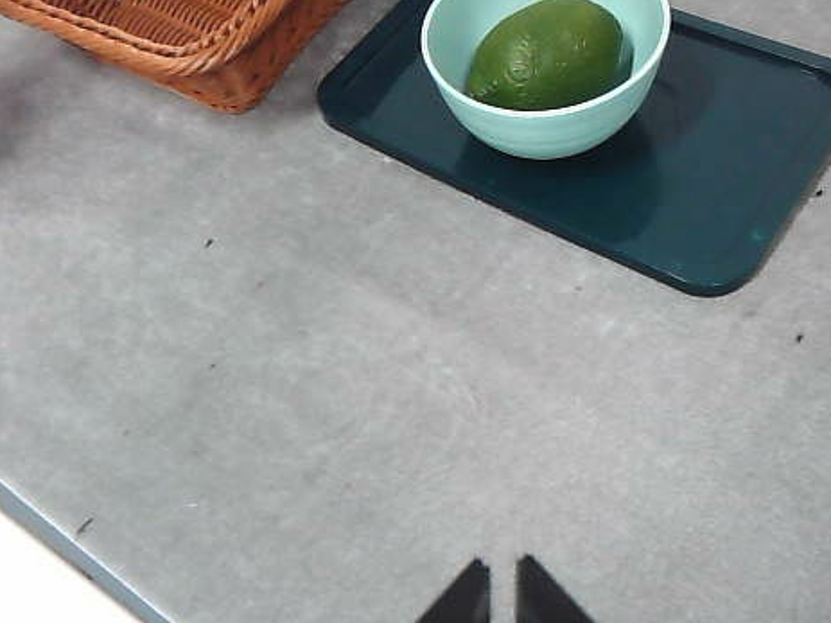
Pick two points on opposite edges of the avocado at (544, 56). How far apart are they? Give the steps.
Actual span ≈ 8.1 cm
Endpoints: (465, 83), (622, 31)
Apparent span = √((622 − 465)² + (83 − 31)²) = 165 px
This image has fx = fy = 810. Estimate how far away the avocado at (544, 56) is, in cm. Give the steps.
Depth = focal length × actual span ÷ apparent span = 810 × 8.1 ÷ 165 = 39.8 cm
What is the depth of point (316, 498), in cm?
35.6
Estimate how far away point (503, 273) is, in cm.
40.2
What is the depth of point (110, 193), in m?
0.455
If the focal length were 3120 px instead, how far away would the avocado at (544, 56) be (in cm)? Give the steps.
Depth = focal length × actual span ÷ apparent span = 3120 × 8.1 ÷ 165 = 153.2 cm
